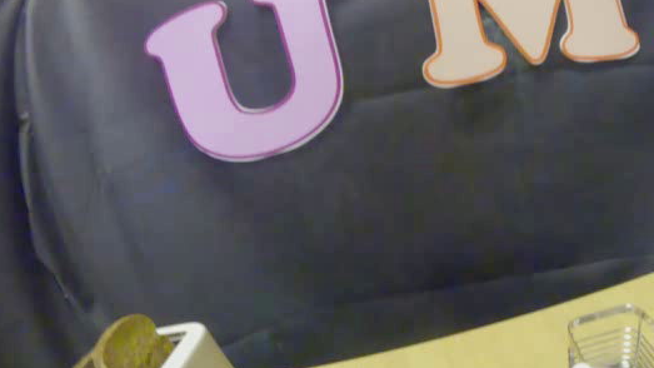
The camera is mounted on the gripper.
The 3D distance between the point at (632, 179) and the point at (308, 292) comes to 0.542 m.
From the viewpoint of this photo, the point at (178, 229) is 0.612 m away.
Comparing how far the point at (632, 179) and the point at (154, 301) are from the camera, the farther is the point at (154, 301).
